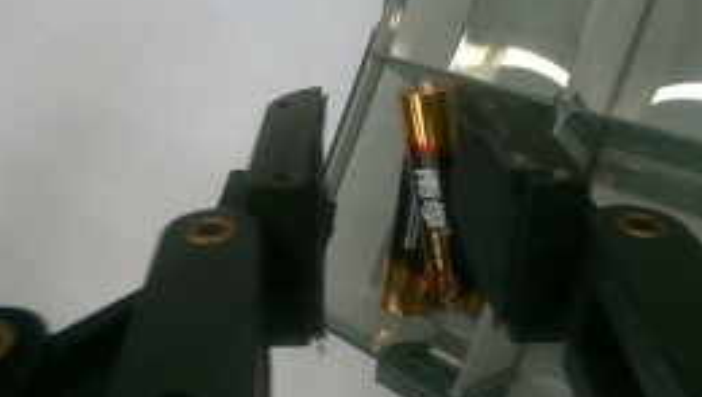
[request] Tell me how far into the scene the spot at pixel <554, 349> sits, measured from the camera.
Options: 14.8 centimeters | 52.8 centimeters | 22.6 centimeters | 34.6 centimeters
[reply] 14.8 centimeters
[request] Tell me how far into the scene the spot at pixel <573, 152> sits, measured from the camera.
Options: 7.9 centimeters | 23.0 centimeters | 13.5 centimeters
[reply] 13.5 centimeters
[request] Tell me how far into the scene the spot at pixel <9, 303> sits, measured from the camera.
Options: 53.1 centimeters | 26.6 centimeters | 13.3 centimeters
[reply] 26.6 centimeters
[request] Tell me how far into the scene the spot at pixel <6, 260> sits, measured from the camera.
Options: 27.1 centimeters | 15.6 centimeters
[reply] 27.1 centimeters
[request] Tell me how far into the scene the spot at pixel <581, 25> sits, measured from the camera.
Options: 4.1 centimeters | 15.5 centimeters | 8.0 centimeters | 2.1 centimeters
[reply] 15.5 centimeters
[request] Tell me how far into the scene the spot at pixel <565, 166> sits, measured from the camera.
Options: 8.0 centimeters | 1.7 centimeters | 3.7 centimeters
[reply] 8.0 centimeters
